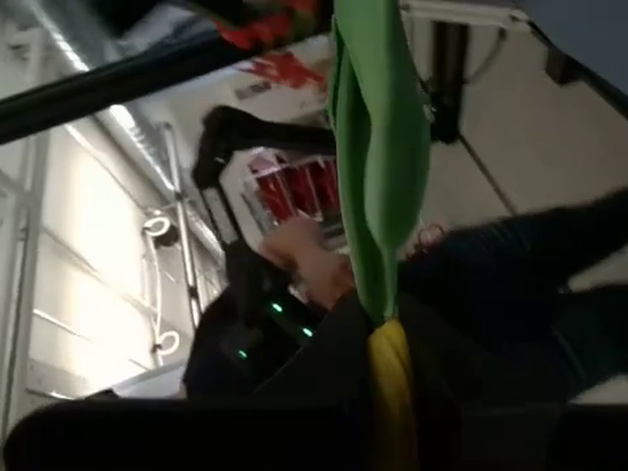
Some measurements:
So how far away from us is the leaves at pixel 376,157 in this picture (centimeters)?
roughly 10.7 cm
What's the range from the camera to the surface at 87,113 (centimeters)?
roughly 47.6 cm
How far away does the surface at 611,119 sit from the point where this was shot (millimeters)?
roughly 353 mm
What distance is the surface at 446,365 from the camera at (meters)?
roughly 0.068 m
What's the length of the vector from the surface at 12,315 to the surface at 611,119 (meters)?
roughly 3.159 m
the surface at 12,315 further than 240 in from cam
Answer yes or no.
no
